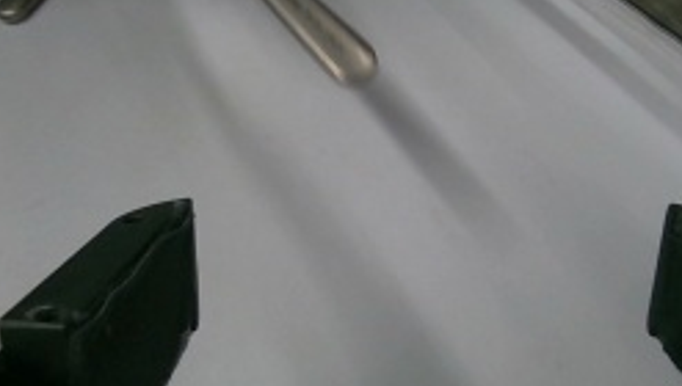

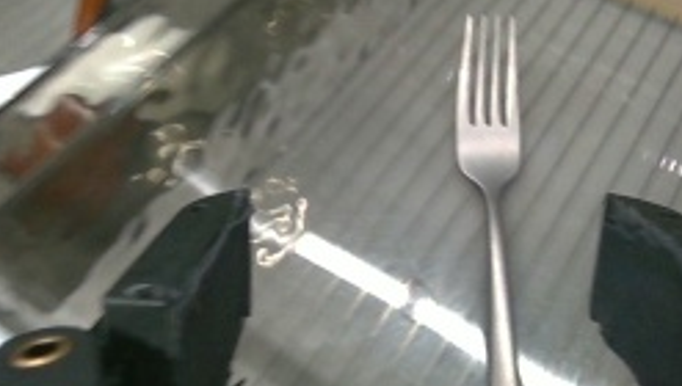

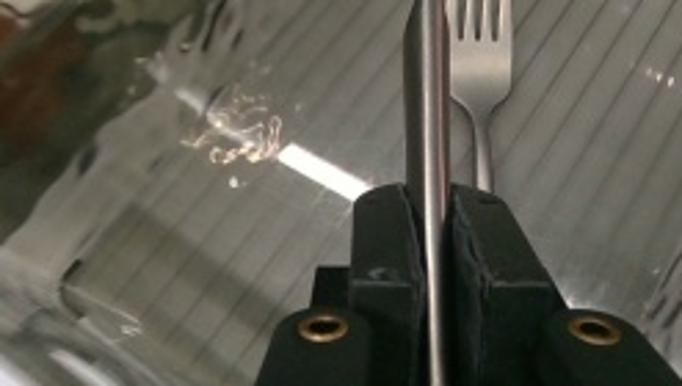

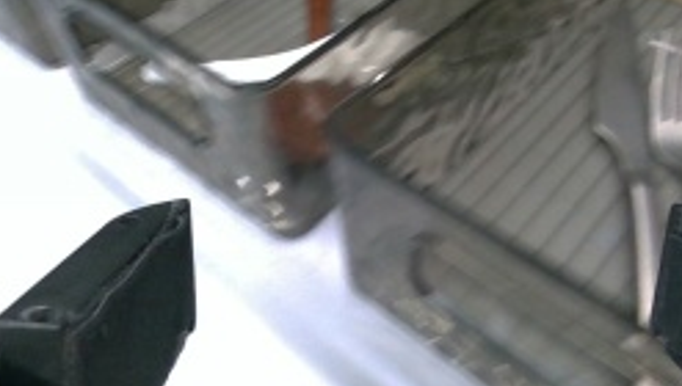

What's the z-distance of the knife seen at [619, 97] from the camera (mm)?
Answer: 263
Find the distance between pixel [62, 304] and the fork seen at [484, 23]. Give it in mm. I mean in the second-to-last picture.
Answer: 163
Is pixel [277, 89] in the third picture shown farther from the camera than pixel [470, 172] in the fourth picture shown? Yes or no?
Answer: No.
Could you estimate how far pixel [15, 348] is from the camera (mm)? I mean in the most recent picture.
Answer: 62
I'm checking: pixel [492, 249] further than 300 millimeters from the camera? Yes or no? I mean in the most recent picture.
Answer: No.
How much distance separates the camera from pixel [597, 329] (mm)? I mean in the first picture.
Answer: 158
